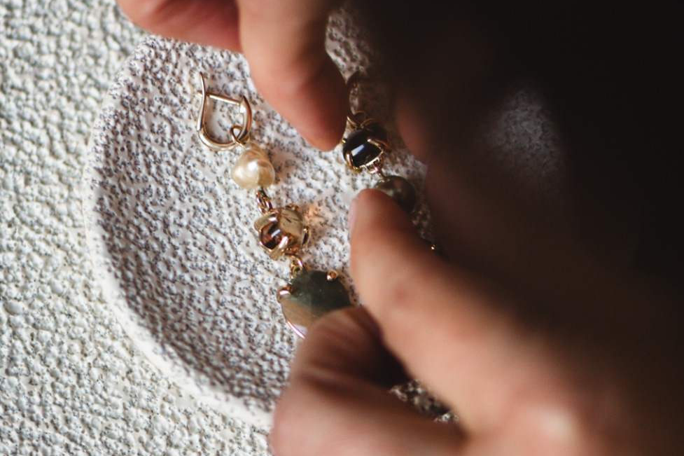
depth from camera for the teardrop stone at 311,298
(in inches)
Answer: 9.0 inches
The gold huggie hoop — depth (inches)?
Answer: 9.8 inches
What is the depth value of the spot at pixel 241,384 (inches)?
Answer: 8.7 inches
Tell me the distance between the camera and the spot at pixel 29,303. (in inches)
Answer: 9.8 inches
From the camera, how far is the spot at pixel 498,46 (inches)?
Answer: 9.6 inches
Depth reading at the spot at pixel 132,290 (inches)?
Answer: 9.0 inches
